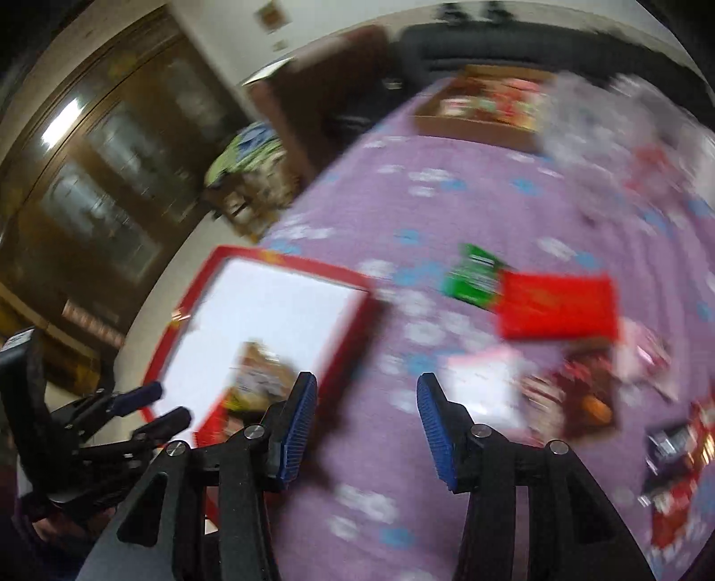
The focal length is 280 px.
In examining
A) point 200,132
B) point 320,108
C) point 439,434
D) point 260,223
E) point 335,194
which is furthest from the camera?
point 200,132

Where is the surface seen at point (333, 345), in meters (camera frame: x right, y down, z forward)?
(-0.023, 0.028, 0.202)

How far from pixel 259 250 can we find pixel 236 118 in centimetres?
324.5

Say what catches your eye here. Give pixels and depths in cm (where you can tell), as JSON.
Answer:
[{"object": "tray", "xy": [286, 264], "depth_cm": 28.6}, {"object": "brown bag", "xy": [257, 380]}, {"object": "flat red packet", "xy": [559, 304], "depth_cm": 17.1}, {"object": "green packet", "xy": [476, 277], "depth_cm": 20.8}]

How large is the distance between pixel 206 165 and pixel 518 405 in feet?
11.00

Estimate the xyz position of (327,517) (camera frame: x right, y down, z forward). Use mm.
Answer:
(-29, 164, 168)

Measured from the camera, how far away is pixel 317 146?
1206mm

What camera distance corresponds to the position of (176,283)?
6.781 feet

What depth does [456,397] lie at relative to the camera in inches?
7.09

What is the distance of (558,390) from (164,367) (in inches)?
17.41

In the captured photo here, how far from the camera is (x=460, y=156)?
12.06 inches

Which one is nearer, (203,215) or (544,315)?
(544,315)

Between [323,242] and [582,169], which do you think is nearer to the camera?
[582,169]

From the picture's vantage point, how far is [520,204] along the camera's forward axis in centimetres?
24.1

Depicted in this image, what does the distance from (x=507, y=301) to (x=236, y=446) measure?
0.653 ft

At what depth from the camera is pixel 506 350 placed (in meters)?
0.19

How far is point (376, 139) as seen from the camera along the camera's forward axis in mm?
385

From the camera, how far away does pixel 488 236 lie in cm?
24.0
